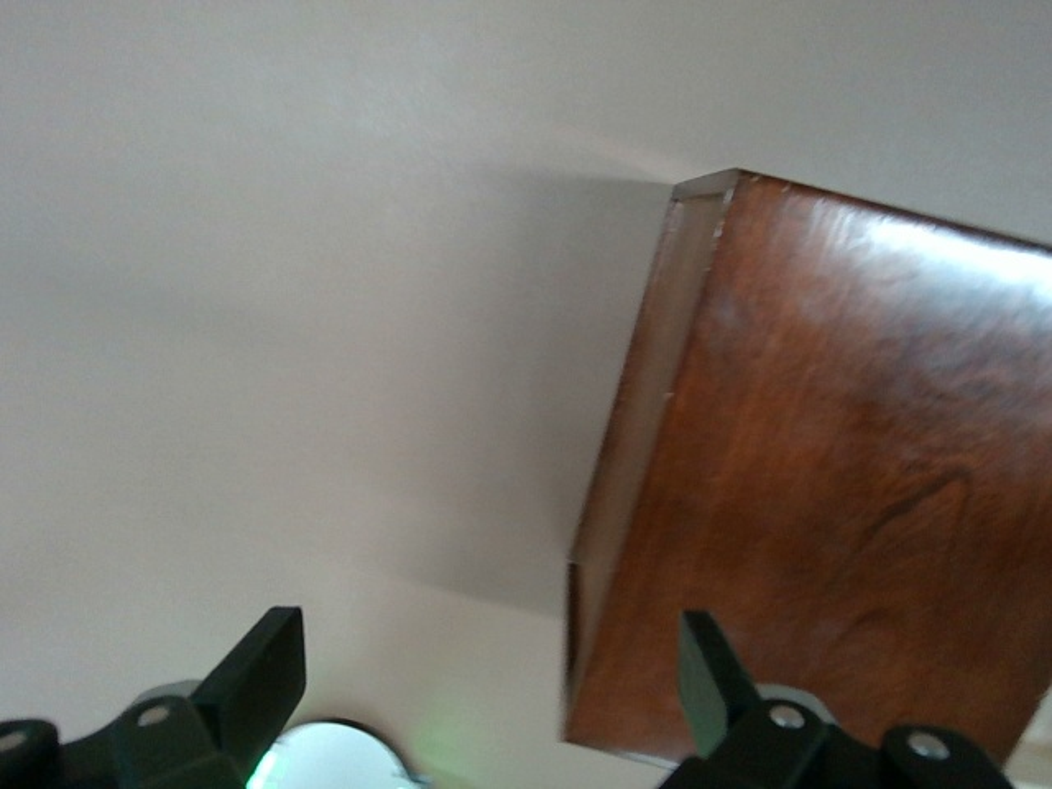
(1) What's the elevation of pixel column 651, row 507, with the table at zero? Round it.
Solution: 0.22 m.
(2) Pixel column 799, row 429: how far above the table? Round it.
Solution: 0.22 m.
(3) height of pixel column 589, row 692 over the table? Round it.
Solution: 0.21 m.
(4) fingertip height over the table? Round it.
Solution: 0.40 m.
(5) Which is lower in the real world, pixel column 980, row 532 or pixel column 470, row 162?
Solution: Pixel column 470, row 162.
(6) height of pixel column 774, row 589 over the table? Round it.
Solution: 0.22 m.
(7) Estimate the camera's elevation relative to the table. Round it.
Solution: 0.53 m.
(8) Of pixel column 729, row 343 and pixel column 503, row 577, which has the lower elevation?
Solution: Pixel column 503, row 577.
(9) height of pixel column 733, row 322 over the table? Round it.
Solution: 0.22 m.
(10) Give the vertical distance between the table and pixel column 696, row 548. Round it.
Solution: 0.22 m.
